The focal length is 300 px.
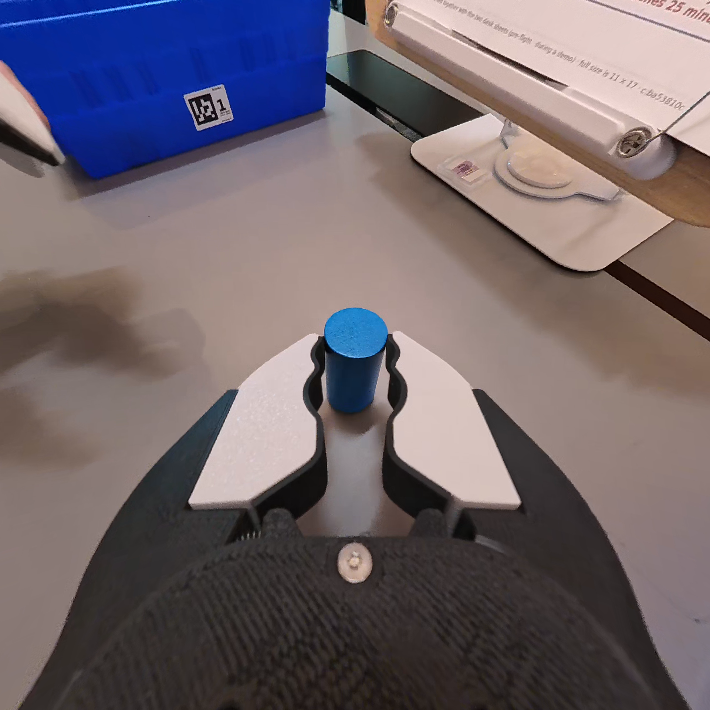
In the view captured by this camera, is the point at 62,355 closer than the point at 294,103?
Yes

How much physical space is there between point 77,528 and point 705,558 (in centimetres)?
31.1

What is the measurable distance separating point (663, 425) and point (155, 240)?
0.383m

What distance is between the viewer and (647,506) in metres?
0.158

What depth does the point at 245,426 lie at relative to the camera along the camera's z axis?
3.17 inches

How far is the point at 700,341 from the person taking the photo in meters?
0.209

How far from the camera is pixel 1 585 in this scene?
137 mm

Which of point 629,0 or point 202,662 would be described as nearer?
point 202,662

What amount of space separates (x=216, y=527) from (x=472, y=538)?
0.167ft

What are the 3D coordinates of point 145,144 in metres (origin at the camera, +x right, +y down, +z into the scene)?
(-0.201, -0.202, 0.286)

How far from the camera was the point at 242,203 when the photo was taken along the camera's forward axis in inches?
10.78

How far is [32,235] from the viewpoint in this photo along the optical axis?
24.8 cm

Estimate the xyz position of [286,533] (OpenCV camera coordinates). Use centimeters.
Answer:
(-1.3, 3.4, 5.7)

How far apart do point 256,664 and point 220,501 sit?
2.9cm

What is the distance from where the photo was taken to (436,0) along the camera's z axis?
0.196 metres

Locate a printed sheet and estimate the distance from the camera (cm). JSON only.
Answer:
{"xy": [576, 46], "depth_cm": 15.1}

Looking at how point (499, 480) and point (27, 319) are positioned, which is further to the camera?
point (27, 319)

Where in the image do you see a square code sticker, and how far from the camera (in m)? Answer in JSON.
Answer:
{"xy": [208, 107], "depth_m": 0.292}

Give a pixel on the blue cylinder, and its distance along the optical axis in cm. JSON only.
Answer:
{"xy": [353, 361], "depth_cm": 13.1}

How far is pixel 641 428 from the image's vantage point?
17.8 centimetres

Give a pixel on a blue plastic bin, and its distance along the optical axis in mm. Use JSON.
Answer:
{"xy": [165, 77], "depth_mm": 257}
